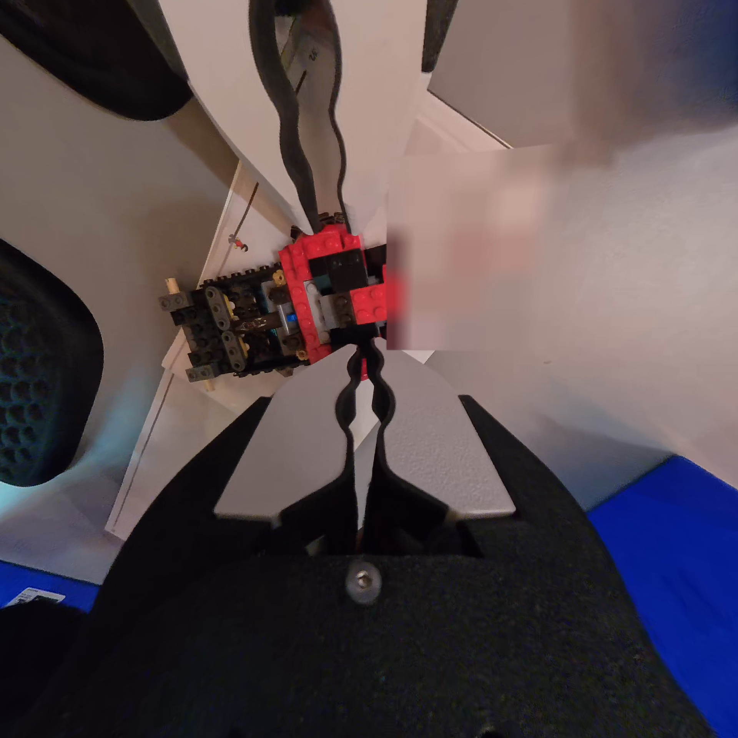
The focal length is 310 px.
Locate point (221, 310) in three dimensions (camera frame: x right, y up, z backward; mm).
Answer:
(-79, 31, -166)

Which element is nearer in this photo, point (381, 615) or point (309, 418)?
point (381, 615)

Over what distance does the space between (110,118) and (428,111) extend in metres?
0.153

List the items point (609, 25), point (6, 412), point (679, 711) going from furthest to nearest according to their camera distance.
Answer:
point (6, 412) → point (609, 25) → point (679, 711)

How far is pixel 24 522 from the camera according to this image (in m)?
0.282

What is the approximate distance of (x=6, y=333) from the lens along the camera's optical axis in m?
0.184

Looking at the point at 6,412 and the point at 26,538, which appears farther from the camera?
the point at 26,538

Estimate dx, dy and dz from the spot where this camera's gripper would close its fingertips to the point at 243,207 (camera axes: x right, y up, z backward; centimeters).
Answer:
(-6.2, 7.2, -1.2)

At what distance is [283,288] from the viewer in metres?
0.154

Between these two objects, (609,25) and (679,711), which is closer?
(679,711)

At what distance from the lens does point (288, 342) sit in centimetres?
15.9

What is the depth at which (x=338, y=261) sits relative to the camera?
0.135 meters

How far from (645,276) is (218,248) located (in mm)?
208

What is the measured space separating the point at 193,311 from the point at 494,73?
0.175 m

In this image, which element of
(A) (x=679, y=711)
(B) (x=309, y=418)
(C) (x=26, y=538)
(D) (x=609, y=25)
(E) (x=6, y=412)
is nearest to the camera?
(A) (x=679, y=711)

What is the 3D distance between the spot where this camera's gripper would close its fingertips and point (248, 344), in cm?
7.7

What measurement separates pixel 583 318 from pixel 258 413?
0.507 ft

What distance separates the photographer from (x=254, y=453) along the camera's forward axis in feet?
0.252

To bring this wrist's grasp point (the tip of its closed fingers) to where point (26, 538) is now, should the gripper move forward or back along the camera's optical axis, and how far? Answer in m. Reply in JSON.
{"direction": "forward", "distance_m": 0.147}

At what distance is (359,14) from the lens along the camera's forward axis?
73 mm

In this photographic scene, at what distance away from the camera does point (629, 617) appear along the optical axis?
49 millimetres

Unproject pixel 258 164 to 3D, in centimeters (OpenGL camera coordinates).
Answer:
(-3.6, 6.7, -10.1)

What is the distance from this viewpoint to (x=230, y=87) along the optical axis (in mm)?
86

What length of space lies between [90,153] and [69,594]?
1.213 feet

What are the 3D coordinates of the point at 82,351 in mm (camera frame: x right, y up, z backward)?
(-177, 11, -191)

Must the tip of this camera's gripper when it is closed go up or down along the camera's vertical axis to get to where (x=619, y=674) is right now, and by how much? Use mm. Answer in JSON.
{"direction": "down", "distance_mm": 50}
